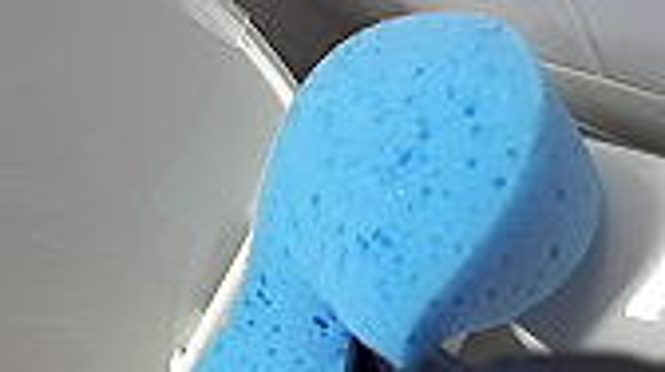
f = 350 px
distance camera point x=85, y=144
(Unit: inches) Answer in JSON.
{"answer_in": 9.0}
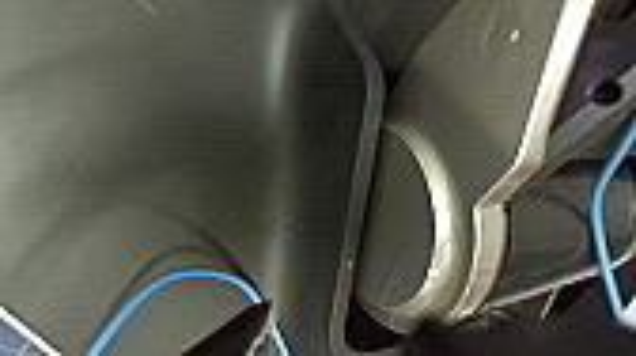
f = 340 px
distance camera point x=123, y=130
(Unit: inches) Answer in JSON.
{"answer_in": 6.1}
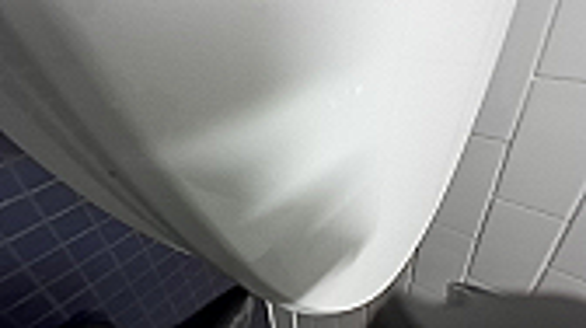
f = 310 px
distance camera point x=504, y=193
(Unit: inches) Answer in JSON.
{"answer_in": 15.8}
